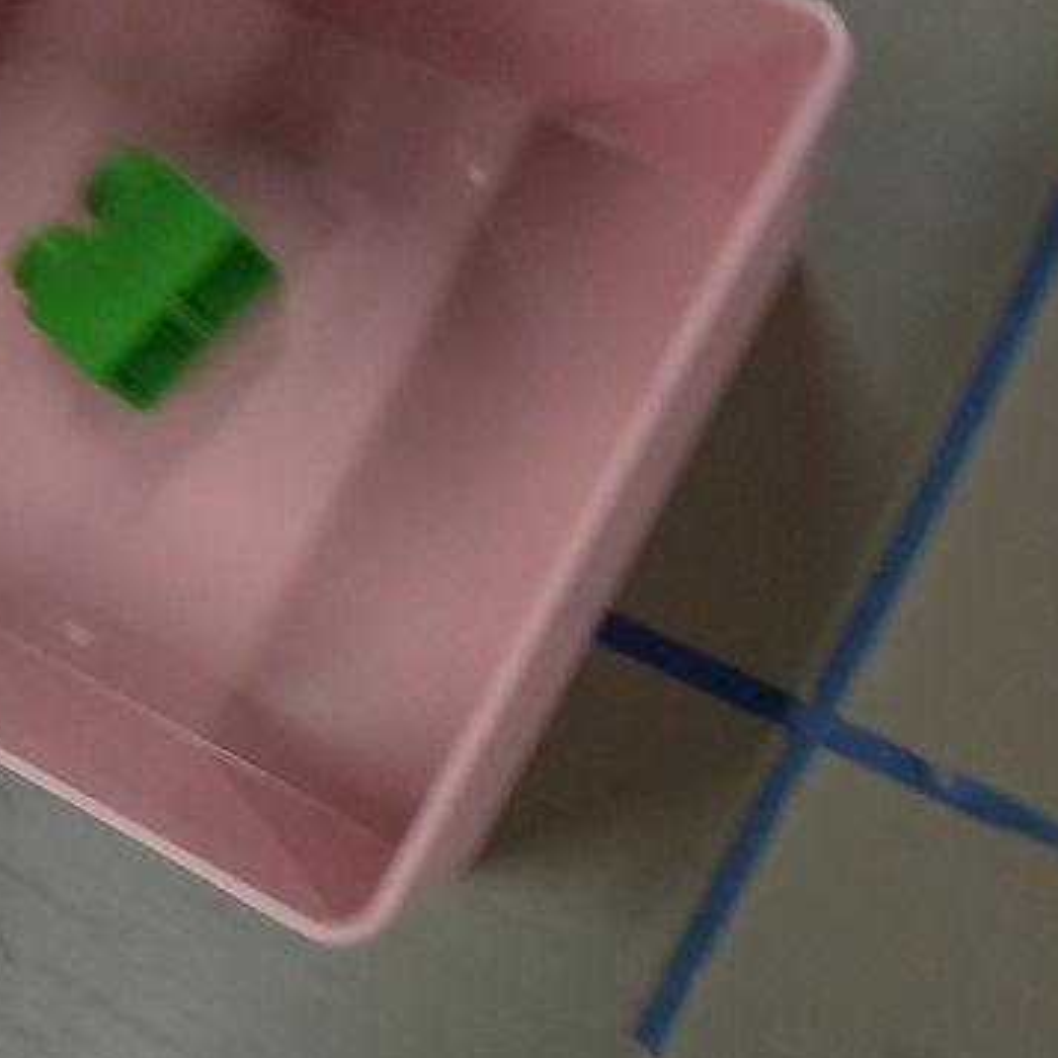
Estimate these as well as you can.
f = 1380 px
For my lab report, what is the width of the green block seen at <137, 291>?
2.4 in wide.
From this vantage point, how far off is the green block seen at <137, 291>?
That's 15.8 in.
